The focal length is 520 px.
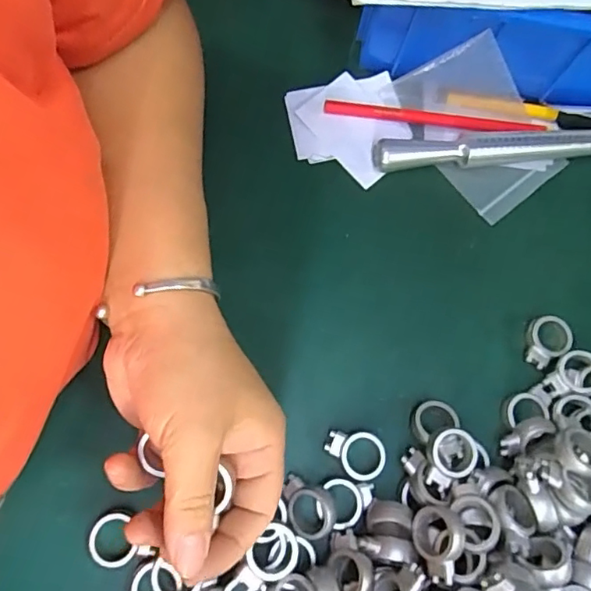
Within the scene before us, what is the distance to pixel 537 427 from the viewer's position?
12.01 inches

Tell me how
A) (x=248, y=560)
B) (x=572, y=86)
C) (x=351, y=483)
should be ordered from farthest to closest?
(x=572, y=86) > (x=351, y=483) > (x=248, y=560)

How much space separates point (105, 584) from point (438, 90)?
36.7 centimetres

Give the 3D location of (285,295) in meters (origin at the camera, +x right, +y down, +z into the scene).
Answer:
(-0.006, -0.001, 0.337)

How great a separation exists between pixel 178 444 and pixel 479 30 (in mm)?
294

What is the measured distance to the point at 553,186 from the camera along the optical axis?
0.363 meters

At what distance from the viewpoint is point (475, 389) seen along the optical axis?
0.326m

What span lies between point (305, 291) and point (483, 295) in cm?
11.7

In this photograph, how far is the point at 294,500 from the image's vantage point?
0.296 m

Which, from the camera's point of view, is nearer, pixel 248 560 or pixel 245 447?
pixel 245 447

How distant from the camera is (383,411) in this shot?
32.0 cm

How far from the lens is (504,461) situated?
1.025 ft

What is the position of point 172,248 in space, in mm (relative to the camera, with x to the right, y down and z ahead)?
(-57, -22, 242)

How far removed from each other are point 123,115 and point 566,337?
0.949 feet

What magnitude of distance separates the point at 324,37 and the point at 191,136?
18.6cm

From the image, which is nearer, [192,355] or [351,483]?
[192,355]

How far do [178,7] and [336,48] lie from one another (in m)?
0.147

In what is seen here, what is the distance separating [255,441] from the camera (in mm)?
235

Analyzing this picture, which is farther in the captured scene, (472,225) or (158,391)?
(472,225)

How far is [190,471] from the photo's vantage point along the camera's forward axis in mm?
212

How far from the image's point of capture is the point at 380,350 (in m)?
0.331

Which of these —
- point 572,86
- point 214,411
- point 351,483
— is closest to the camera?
point 214,411

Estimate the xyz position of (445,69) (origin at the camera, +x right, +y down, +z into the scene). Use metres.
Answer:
(0.102, -0.154, 0.347)
